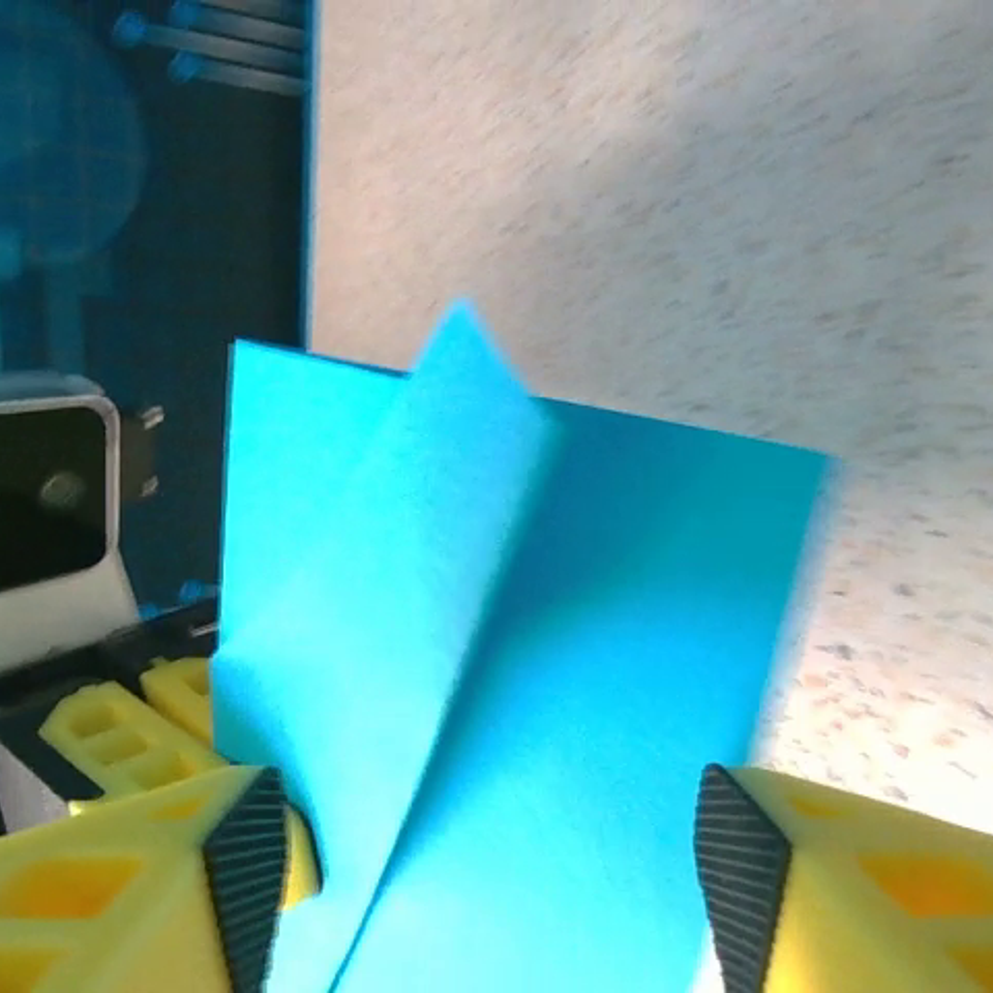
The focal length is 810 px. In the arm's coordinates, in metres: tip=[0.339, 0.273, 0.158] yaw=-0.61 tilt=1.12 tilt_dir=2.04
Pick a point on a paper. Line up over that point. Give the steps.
Paper: pixel (576, 702)
Where the gripper would land: (640, 773)
Error right in the picture ≈ -0.007 m
Error up in the picture ≈ 0.008 m
Picture right, in the arm's axes = (cos(yaw), sin(yaw)) = (cos(-0.61), sin(-0.61)) = (0.820, -0.573)
Picture up, in the arm's axes = (-sin(yaw), cos(yaw)) = (0.573, 0.820)
Move = error right · picture right + error up · picture up = -0.007 · (0.820, -0.573) + 0.008 · (0.573, 0.820) = (-0.001, 0.011) m
Target = tip + move = (0.339, 0.273) + (-0.001, 0.011) = (0.338, 0.284) m
Length of the move = √((-0.001)² + 0.011²) = 0.011 m
Lined up already (within 0.02 m)? 0.011 < 0.02, so yes
